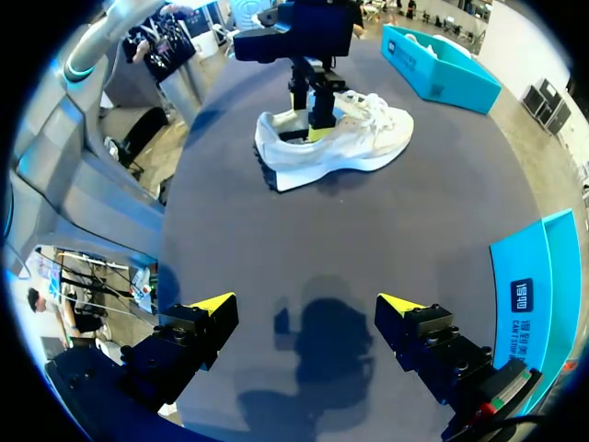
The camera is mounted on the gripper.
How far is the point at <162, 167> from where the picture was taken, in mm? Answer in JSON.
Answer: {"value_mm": 1464}
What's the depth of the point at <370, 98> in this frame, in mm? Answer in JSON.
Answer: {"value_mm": 249}
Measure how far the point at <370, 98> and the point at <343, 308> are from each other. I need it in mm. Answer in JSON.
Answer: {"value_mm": 323}
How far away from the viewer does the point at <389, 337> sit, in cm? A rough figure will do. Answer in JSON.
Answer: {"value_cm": 9}
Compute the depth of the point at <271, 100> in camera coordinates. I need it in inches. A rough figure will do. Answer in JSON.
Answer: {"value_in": 16}
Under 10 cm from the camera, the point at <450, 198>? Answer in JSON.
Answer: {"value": false}
